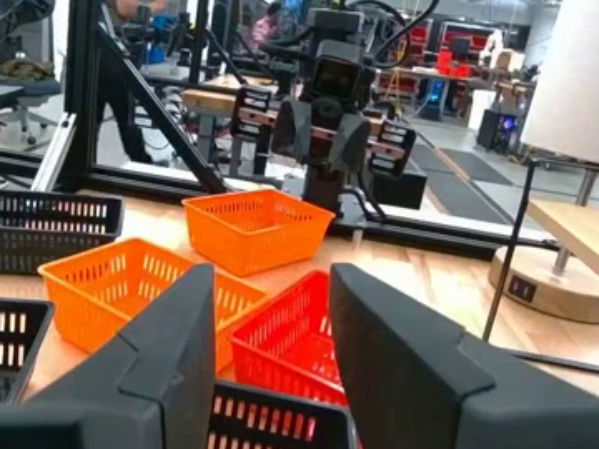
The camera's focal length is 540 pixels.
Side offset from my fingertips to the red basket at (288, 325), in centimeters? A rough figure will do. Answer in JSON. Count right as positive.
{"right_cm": 4}

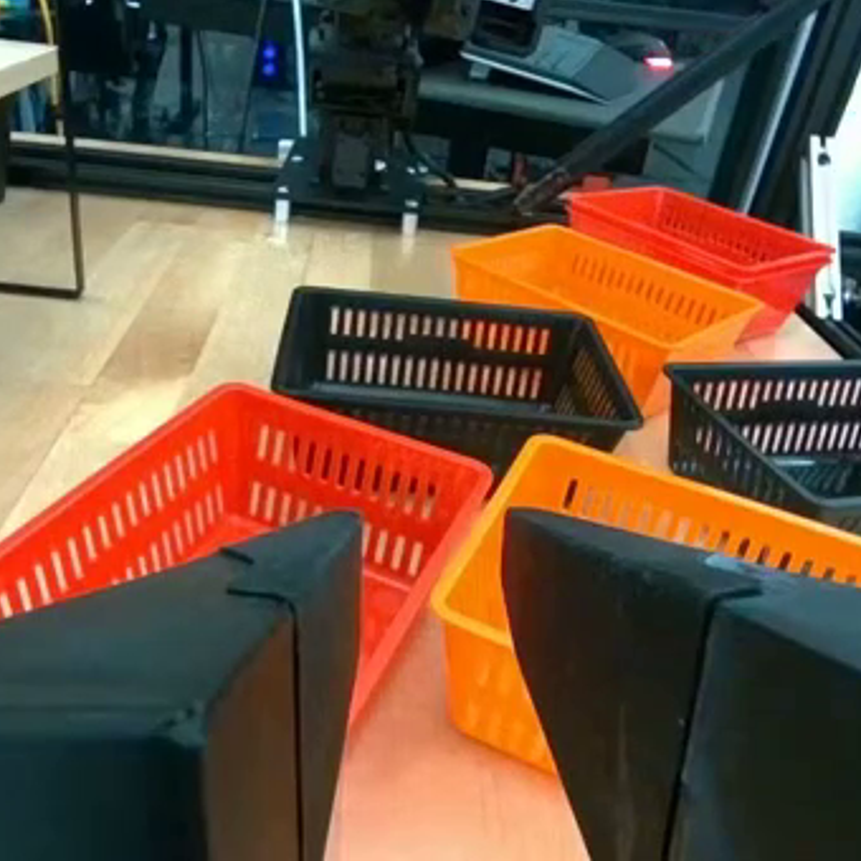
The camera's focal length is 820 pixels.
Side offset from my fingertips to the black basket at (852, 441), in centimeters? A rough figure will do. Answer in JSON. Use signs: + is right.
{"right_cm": 26}

